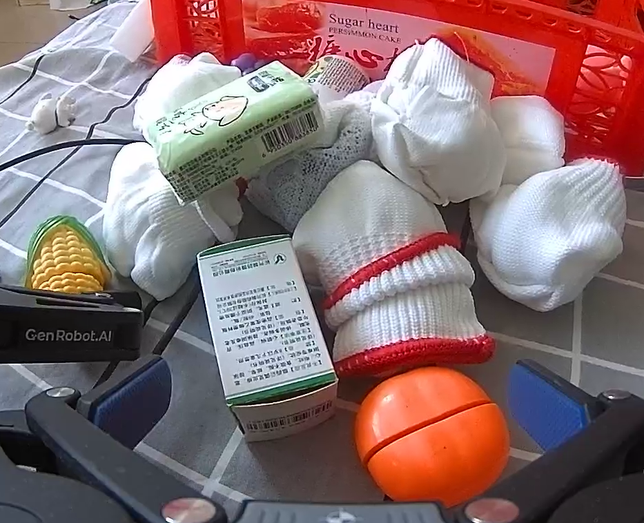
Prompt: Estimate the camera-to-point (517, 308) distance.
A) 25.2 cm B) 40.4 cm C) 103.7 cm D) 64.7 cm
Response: A

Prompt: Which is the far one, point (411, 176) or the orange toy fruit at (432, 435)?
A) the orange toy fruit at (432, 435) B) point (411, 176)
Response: B

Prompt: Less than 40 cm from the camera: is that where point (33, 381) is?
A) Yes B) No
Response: A

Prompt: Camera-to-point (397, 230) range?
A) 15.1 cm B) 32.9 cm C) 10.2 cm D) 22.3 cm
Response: D

